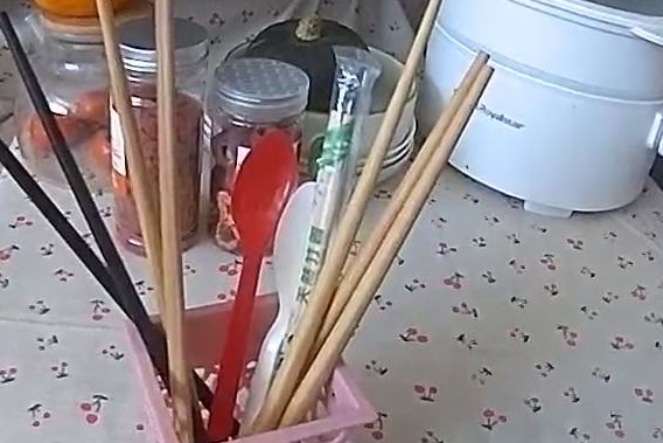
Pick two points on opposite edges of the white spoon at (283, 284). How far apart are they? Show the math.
Real size ≈ 9.0 cm
Edge pixels: (263, 402), (302, 184)
Apparent size = √((302 - 263)² + (402 - 184)²) = 221 px
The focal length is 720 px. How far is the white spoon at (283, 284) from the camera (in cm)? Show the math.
Distance from the camera = focal length × real size / apparent size = 720 × 9.0 / 221 = 29.3 cm
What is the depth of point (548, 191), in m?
0.52
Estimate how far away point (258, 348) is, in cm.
30.3
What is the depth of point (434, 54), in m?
0.54
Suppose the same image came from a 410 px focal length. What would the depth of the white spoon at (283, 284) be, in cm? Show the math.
Distance from the camera = focal length × real size / apparent size = 410 × 9.0 / 221 = 16.7 cm
